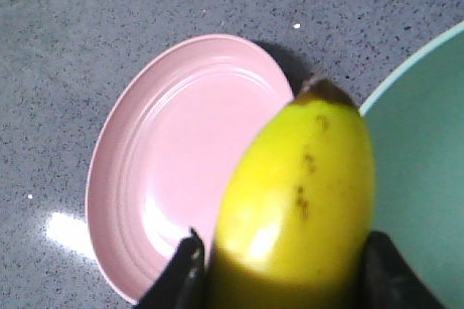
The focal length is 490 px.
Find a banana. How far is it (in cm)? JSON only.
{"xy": [294, 221], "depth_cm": 9.5}
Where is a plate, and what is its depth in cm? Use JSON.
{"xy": [177, 131], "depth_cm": 39.0}
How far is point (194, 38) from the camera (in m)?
0.374
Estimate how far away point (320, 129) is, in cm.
10.3
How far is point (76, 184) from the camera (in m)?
0.446
